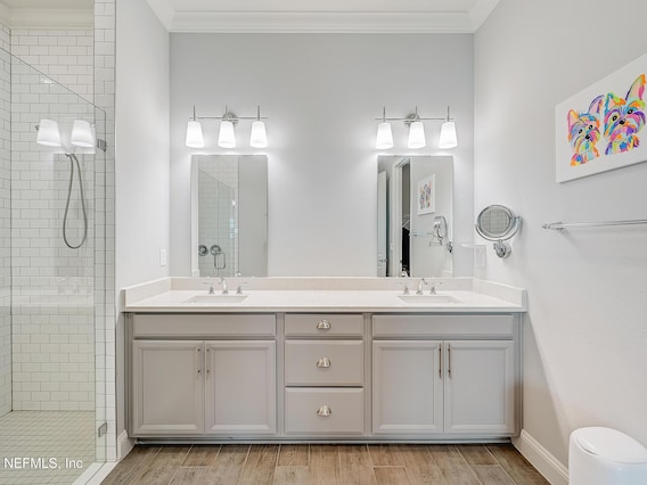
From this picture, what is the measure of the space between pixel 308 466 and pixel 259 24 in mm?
2931

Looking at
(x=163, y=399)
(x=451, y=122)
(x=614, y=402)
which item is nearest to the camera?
(x=614, y=402)

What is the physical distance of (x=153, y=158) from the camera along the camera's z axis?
253 centimetres

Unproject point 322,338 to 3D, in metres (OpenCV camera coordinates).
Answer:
(0.00, 0.57, 2.19)

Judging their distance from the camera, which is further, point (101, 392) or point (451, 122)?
point (451, 122)

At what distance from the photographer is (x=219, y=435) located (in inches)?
85.8

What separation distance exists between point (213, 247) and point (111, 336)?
3.12 ft

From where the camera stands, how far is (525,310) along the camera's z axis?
2133mm

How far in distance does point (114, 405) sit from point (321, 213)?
1.78 metres

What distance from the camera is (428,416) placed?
2.16 meters

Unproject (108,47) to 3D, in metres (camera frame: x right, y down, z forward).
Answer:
(-1.18, -1.07, 2.03)

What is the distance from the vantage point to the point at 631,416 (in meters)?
1.41

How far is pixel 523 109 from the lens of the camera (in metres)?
2.15

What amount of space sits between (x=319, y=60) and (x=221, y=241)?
1547mm

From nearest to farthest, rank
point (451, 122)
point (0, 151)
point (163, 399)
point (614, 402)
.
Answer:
point (614, 402) < point (0, 151) < point (163, 399) < point (451, 122)

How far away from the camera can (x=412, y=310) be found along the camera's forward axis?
2154 mm

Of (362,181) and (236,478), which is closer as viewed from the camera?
(236,478)

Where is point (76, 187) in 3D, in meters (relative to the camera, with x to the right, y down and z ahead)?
(-1.32, -0.30, 1.98)

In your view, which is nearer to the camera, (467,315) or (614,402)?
(614,402)

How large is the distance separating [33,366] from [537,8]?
3346mm

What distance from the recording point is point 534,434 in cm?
204

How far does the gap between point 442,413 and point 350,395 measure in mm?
549

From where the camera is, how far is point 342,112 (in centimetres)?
279
